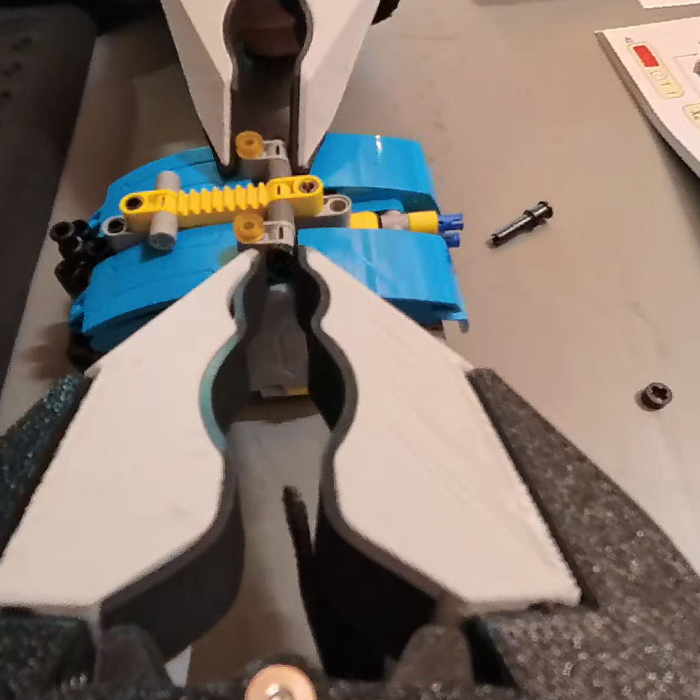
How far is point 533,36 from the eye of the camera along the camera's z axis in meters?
0.293

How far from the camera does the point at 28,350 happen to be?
21.1 centimetres

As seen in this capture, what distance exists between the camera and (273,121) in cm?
27.2

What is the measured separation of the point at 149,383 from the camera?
0.091 m

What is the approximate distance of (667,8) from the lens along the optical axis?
0.299 meters

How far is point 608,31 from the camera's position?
28.8cm

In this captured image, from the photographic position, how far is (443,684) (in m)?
0.059

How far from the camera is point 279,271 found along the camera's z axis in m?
0.156

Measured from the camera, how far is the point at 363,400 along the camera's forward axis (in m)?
0.091
